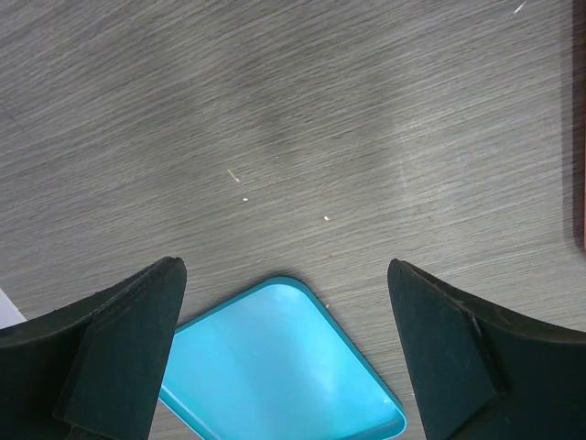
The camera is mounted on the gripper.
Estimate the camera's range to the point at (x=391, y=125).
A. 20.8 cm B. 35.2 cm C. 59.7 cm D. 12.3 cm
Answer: A
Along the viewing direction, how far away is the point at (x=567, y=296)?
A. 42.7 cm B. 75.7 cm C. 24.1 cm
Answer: C
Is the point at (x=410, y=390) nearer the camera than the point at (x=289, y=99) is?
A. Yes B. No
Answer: B
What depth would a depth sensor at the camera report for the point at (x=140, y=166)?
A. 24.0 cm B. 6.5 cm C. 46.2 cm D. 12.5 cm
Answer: A
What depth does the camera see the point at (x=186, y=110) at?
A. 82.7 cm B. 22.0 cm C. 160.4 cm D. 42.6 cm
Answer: B
